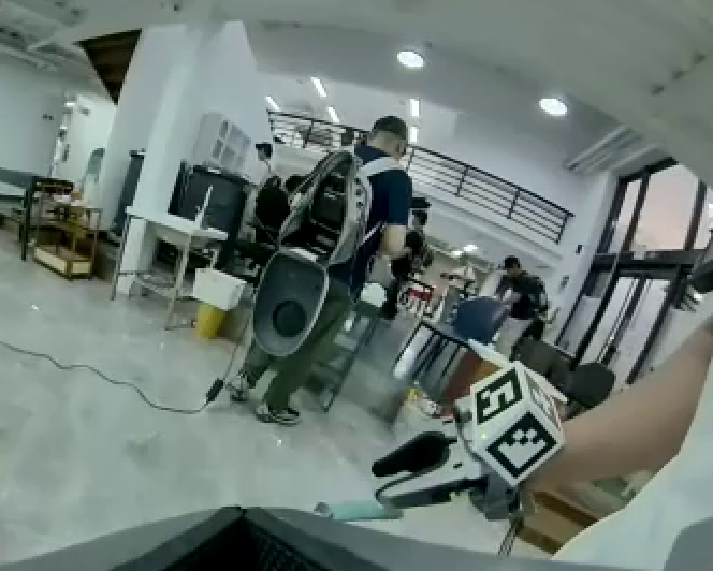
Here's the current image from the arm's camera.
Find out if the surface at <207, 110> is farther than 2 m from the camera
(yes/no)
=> yes
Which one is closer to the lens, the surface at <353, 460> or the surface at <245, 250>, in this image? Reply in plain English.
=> That's the surface at <353, 460>.
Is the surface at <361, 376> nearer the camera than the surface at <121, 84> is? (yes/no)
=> yes
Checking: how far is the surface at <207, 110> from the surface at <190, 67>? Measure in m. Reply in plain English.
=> Approximately 1.42 m.
